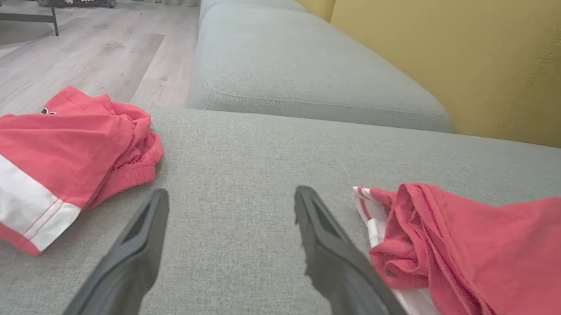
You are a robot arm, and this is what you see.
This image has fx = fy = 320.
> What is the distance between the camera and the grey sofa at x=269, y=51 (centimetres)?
78.4 cm
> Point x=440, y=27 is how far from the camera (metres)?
0.872 m
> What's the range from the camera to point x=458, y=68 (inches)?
31.4 in
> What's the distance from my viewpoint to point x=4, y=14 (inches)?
72.0 in
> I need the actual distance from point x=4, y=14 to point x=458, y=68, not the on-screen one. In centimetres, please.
255.1 cm
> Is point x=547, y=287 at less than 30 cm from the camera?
yes
